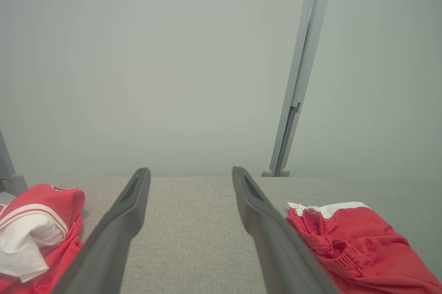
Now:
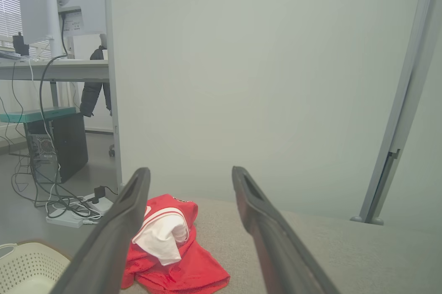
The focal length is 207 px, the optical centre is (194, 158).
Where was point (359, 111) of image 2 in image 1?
[263, 67]
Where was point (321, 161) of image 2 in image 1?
[233, 122]
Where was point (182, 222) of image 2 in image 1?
[46, 221]
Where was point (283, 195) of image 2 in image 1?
[201, 159]
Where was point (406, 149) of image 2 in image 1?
[305, 103]
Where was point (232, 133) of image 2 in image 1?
[139, 99]
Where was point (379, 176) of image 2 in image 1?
[284, 130]
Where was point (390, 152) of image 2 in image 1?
[292, 106]
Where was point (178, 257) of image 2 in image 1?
[43, 268]
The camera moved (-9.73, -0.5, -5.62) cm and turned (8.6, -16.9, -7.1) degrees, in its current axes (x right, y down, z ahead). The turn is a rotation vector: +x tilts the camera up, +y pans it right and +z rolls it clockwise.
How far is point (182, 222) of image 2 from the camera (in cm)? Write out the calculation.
Same point in image 1: (46, 221)
Lens distortion: too large to triangulate
Estimated depth ≈ 34.1 cm
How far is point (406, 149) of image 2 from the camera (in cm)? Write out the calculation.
Same point in image 1: (305, 103)
Lens distortion: too large to triangulate
Estimated depth ≈ 64.9 cm
